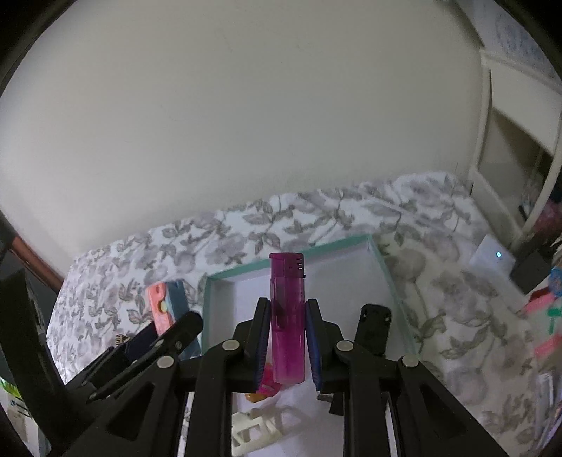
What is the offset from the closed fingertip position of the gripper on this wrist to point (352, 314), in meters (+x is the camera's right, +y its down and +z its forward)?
(0.077, 0.042, 0.107)

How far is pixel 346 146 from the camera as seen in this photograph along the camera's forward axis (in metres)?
0.342

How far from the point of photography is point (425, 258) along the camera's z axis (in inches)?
9.86

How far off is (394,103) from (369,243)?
0.815 feet

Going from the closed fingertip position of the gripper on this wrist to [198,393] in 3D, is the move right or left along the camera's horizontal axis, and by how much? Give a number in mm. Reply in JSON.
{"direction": "left", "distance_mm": 27}

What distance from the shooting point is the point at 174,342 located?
12.3cm

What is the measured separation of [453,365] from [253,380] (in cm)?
23.9

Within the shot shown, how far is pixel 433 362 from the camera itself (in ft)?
0.568

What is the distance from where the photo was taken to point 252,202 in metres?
0.410

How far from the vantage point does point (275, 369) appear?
0.381 ft

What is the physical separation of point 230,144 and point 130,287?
0.357 m

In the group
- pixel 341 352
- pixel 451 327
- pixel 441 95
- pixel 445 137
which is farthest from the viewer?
pixel 445 137

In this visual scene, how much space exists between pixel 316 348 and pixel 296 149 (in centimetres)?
34.5

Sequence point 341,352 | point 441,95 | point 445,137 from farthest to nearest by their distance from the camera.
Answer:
1. point 445,137
2. point 441,95
3. point 341,352

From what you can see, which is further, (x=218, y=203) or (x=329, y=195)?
(x=218, y=203)

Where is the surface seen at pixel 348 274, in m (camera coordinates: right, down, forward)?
(0.082, 0.034, 0.268)

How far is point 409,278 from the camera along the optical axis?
0.796ft

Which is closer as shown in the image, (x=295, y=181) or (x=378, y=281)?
(x=378, y=281)

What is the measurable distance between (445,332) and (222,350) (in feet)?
0.815

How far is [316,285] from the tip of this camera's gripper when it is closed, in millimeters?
147

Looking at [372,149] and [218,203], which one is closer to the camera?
[372,149]

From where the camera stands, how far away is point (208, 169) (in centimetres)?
38.1

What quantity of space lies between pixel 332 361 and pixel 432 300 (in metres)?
0.218

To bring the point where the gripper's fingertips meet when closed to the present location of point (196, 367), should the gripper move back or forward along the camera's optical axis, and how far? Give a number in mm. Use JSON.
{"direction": "back", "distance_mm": 62}

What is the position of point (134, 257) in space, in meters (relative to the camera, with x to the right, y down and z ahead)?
(-0.358, 0.023, 0.425)

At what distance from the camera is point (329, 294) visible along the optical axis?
0.851 feet

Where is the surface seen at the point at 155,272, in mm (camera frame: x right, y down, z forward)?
(-258, 50, 372)
